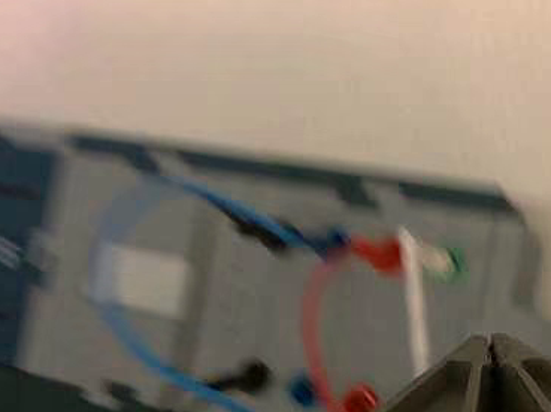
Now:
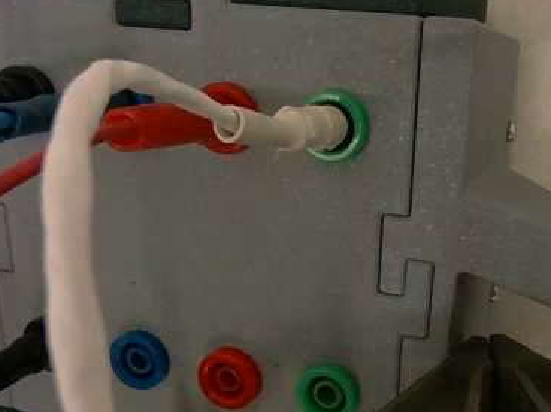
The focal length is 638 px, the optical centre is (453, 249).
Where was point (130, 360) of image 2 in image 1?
[301, 391]
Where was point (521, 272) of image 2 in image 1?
[536, 347]
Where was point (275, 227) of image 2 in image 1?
[404, 315]
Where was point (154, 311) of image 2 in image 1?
[323, 361]
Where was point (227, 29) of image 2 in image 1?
[397, 213]
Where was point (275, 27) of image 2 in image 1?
[422, 214]
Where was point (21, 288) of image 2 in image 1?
[243, 343]
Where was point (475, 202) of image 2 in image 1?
[514, 307]
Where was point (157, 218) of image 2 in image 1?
[337, 306]
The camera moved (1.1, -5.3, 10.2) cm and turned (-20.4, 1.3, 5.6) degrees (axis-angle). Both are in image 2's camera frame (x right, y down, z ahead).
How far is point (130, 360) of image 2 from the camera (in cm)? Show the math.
In image 1: (301, 391)
Lens distortion: small
Corrected for the turn = (301, 391) rotated by (20.4, -1.3, -5.6) degrees = (292, 176)
Parallax in y = 176 - 360 = -184 px
Pixels from centre = 176 - 249 = -73 px
Depth = (focal length * move down - pixels from centre * move ahead) / parallax = (638 * (-5.3) - (-73) * 10.2) / (-184) = (-3381.4 - (-744.6)) / (-184) = -2636.8 / (-184) = 14.3 cm
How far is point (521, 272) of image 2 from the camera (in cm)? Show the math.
In image 1: (536, 347)
Lens distortion: small
Corrected for the turn = (536, 347) rotated by (20.4, -1.3, -5.6) degrees = (520, 110)
Parallax in y = 110 - 272 = -162 px
Pixels from centre = 110 - 249 = -139 px
Depth = (focal length * move down - pixels from centre * move ahead) / parallax = (638 * (-5.3) - (-139) * 10.2) / (-162) = (-3381.4 - (-1417.8)) / (-162) = -1963.6 / (-162) = 12.1 cm
